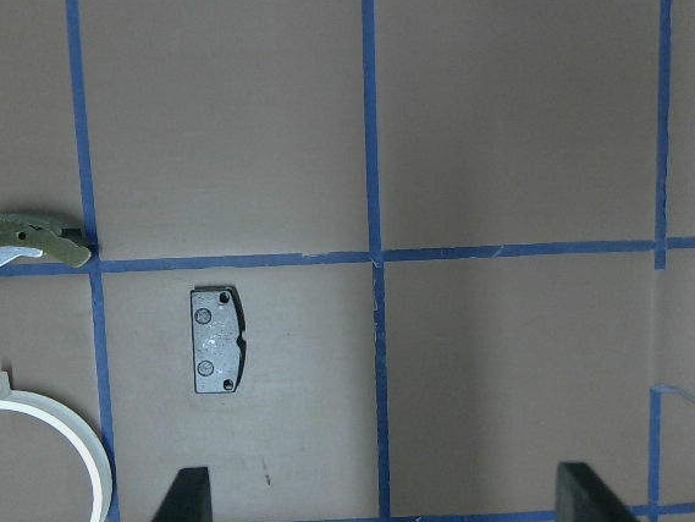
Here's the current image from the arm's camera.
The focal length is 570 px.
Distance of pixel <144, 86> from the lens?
0.467 m

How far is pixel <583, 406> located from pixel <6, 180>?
0.531 m

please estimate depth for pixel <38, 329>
0.481 m

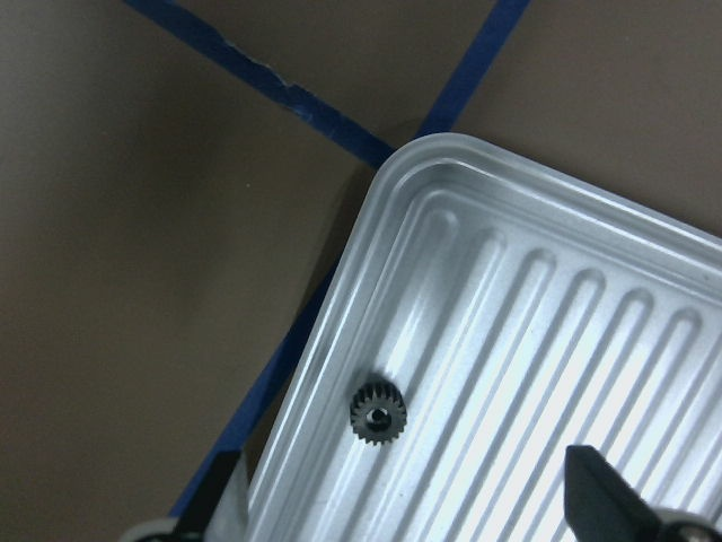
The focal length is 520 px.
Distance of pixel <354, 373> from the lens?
0.206 m

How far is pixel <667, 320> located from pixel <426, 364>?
0.092 m

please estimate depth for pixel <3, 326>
0.209 m

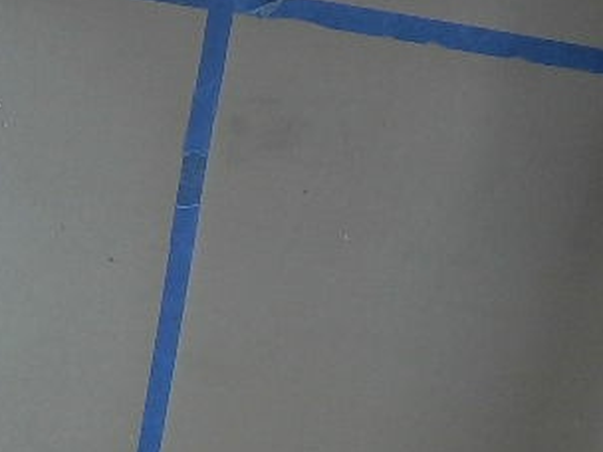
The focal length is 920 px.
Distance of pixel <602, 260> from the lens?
0.417 m

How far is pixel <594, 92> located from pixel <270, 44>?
0.135 m

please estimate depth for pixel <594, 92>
0.398 m

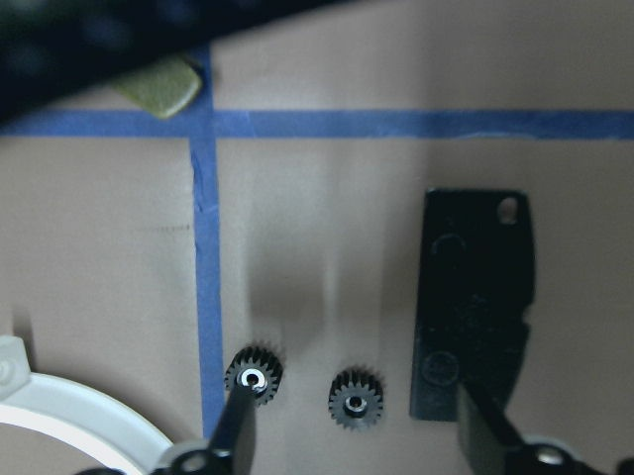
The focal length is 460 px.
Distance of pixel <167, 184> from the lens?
0.178 m

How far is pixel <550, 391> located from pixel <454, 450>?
0.046 m

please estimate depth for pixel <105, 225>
0.184 m

